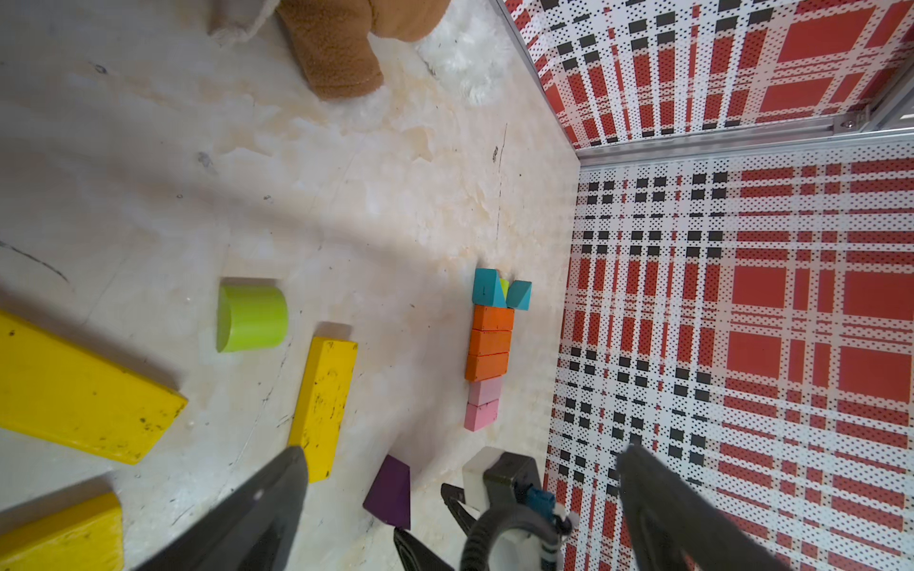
the lime cylinder at (252,326) left/right from fingers: 11 cm to the left.
the yellow bar at (331,355) lateral offset: 9 cm to the left.
sideways alignment to the orange block at (490,318): 4 cm to the right.
tool tip to the orange block at (490,318) along axis: 28 cm.
